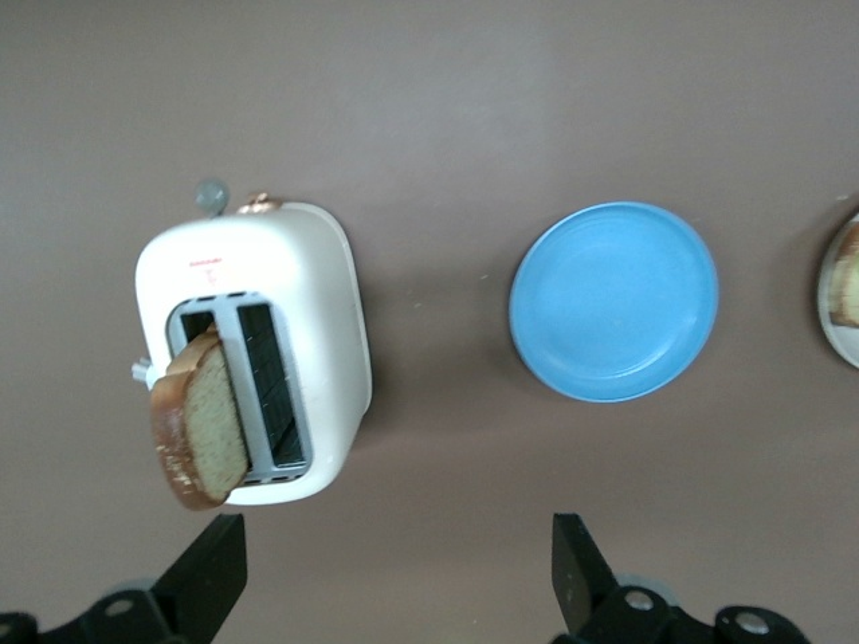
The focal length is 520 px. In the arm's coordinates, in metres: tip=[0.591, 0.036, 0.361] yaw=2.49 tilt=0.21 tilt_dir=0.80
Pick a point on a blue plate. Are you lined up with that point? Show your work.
Blue plate: pixel (615, 294)
Spot straight below the gripper: (432, 280)
Error right in the picture ~ 0.182 m
Error up in the picture ~ -0.015 m
Picture right, in the arm's axes = (cos(yaw), sin(yaw)) = (cos(2.49), sin(2.49)) = (-0.795, 0.606)
Picture up, in the arm's axes = (-sin(yaw), cos(yaw)) = (-0.606, -0.795)
Move = error right * picture right + error up * picture up = 0.182 * (-0.795, 0.606) + (-0.015) * (-0.606, -0.795) = (-0.136, 0.122) m
Goal = tip + move = (0.591, 0.036) + (-0.136, 0.122) = (0.455, 0.158) m
Distance to move = sqrt((-0.136)**2 + 0.122**2) = 0.183 m
Lined up (within 0.02 m)? 0.183 >= 0.02, so no
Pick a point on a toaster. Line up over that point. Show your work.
Toaster: pixel (266, 275)
Spot straight below the gripper: (432, 280)
Error right in the picture ~ -0.110 m
Error up in the picture ~ 0.039 m
Picture right, in the arm's axes = (cos(yaw), sin(yaw)) = (cos(2.49), sin(2.49)) = (-0.795, 0.606)
Picture up, in the arm's axes = (-sin(yaw), cos(yaw)) = (-0.606, -0.795)
Move = error right * picture right + error up * picture up = -0.110 * (-0.795, 0.606) + 0.039 * (-0.606, -0.795) = (0.064, -0.098) m
Goal = tip + move = (0.591, 0.036) + (0.064, -0.098) = (0.655, -0.062) m
Distance to move = sqrt(0.064**2 + (-0.098)**2) = 0.117 m
Lined up before moving (within 0.02 m)? 0.117 >= 0.02, so no
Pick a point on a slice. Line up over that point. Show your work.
Slice: pixel (201, 450)
Spot straight below the gripper: (432, 280)
Error right in the picture ~ -0.144 m
Error up in the picture ~ -0.063 m
Picture right, in the arm's axes = (cos(yaw), sin(yaw)) = (cos(2.49), sin(2.49)) = (-0.795, 0.606)
Picture up, in the arm's axes = (-sin(yaw), cos(yaw)) = (-0.606, -0.795)
Move = error right * picture right + error up * picture up = -0.144 * (-0.795, 0.606) + (-0.063) * (-0.606, -0.795) = (0.153, -0.037) m
Goal = tip + move = (0.591, 0.036) + (0.153, -0.037) = (0.744, -0.001) m
Distance to move = sqrt(0.153**2 + (-0.037)**2) = 0.157 m
Lined up before moving (within 0.02 m)? 0.157 >= 0.02, so no
